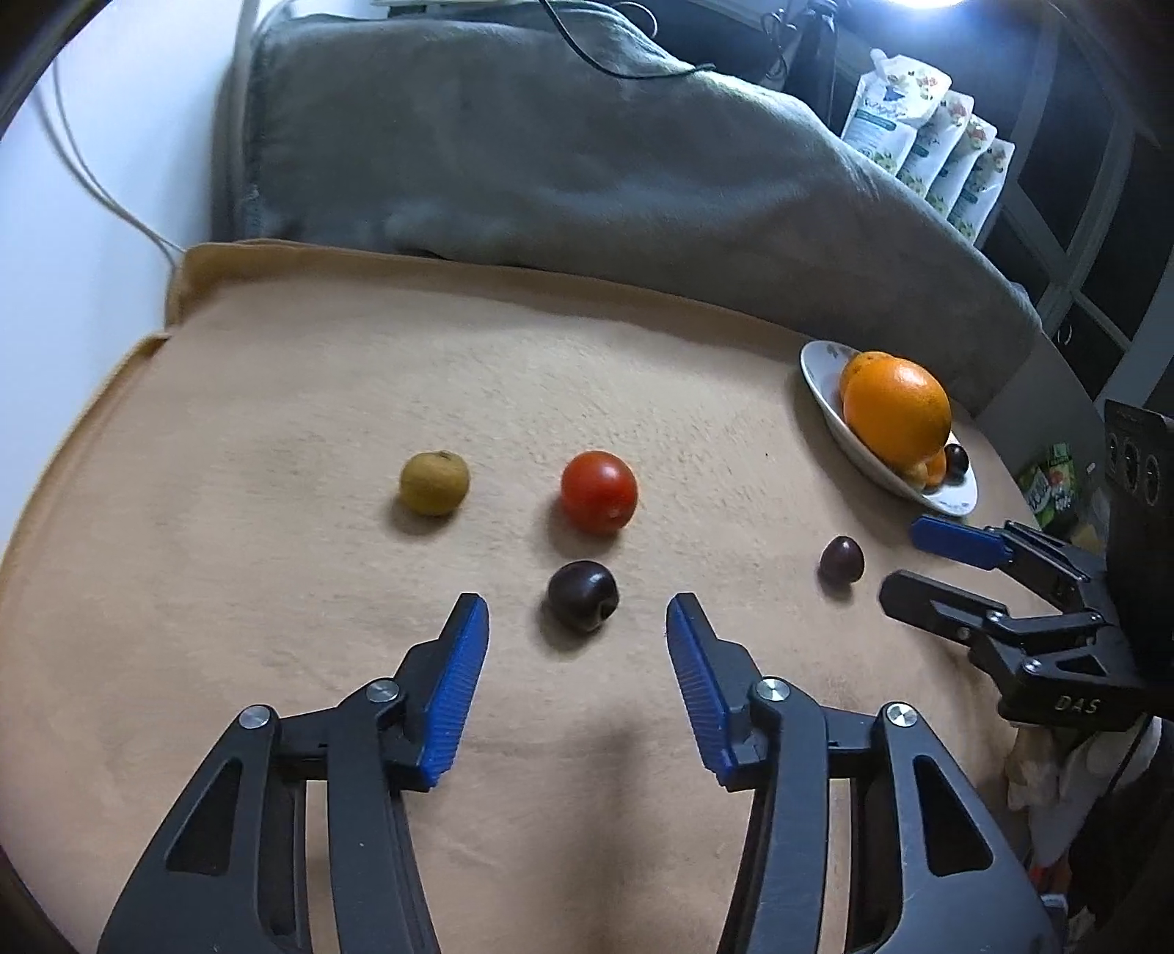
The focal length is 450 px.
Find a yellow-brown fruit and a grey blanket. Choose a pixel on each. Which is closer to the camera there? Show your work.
Yellow-brown fruit: pixel (434, 483), depth ≈ 15.4 cm
Grey blanket: pixel (558, 162), depth ≈ 22.0 cm
Depths: 15.4 < 22.0
Closer to the camera: yellow-brown fruit
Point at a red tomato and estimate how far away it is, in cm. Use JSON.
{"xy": [599, 490], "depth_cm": 16.5}
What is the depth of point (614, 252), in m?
0.264
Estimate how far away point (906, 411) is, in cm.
19.2
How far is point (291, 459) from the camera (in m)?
0.160
